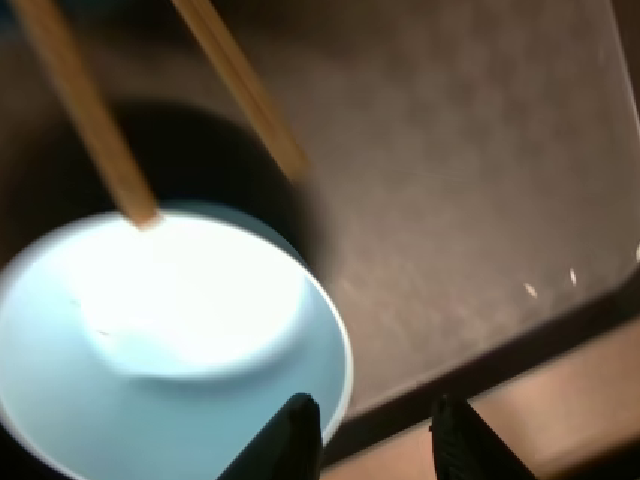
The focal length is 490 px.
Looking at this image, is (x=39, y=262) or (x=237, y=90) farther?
(x=39, y=262)

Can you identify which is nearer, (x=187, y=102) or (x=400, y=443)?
(x=187, y=102)

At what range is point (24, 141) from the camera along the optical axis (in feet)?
0.60

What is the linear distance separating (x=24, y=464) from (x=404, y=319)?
0.19 m

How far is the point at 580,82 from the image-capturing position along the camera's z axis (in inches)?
7.17

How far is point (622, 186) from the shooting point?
7.86 inches

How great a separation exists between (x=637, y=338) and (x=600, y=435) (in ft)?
0.22

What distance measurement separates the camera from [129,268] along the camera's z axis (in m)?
0.20

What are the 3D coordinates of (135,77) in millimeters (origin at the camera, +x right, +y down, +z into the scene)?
(-64, -57, 177)

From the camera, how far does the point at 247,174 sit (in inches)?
7.56

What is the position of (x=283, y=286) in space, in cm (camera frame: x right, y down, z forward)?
(-1.4, 1.9, 20.3)

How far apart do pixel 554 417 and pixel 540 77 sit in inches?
7.13

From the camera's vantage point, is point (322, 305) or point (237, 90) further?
point (322, 305)

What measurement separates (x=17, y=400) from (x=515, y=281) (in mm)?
203

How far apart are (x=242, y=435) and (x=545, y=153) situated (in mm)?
173

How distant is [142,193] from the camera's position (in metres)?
0.13

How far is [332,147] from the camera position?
18.9 centimetres

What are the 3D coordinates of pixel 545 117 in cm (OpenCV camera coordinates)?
(9.0, -4.9, 18.7)

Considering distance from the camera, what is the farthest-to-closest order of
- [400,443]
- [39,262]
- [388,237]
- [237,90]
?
[400,443] > [388,237] > [39,262] > [237,90]

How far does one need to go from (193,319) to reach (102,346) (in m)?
0.04

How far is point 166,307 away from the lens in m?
0.21

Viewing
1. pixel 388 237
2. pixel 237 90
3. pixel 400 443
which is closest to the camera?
pixel 237 90

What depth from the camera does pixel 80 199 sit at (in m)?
0.19
